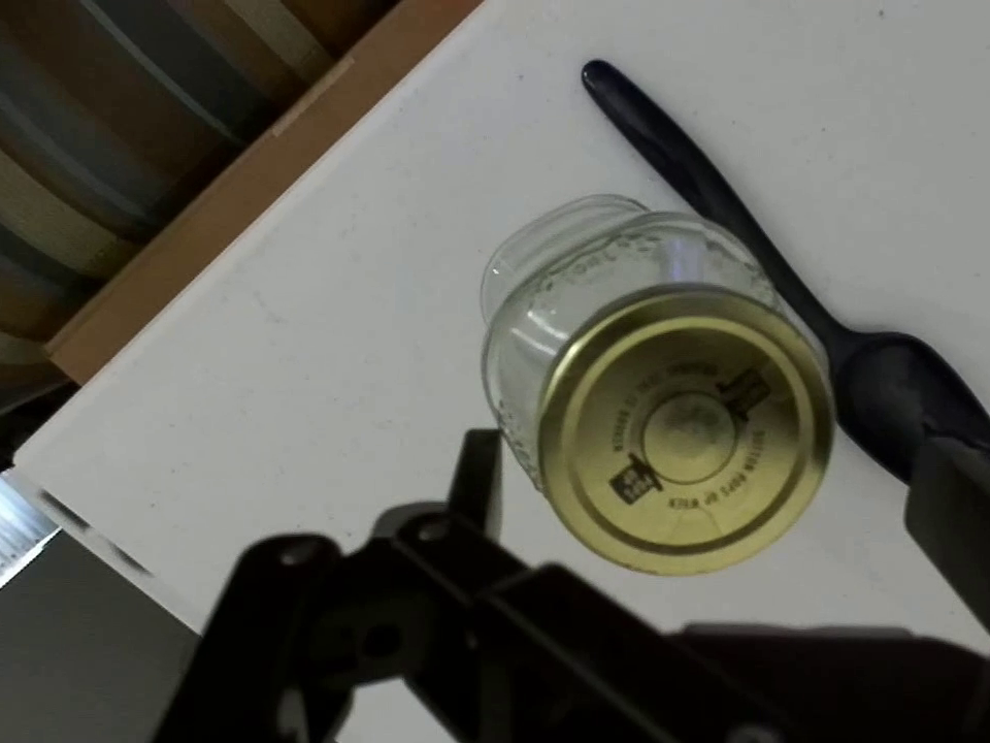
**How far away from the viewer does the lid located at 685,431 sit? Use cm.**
16.5 cm

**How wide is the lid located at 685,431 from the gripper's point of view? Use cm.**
6.5 cm

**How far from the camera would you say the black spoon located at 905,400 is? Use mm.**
330 mm

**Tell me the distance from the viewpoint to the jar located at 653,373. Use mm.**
162 mm

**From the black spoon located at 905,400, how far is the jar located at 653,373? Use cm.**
21.2 cm

